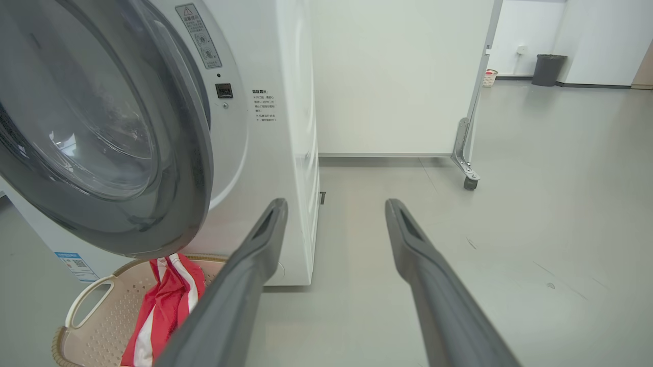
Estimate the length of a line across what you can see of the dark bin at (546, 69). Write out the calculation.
True size ≈ 23.7 cm
Endpoints: (535, 67), (559, 72)
Apparent size = √((559 − 535)² + (72 − 67)²) = 25 px
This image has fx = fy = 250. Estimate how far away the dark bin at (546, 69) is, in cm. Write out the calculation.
Distance = focal length × true size ÷ apparent size = 250 × 23.7 ÷ 25 = 237.0 cm
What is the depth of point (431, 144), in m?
1.016
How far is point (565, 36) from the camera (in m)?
2.415
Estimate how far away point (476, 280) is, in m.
0.610
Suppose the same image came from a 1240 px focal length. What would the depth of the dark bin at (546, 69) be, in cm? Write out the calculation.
Distance = focal length × true size ÷ apparent size = 1240 × 23.7 ÷ 25 = 1175.5 cm
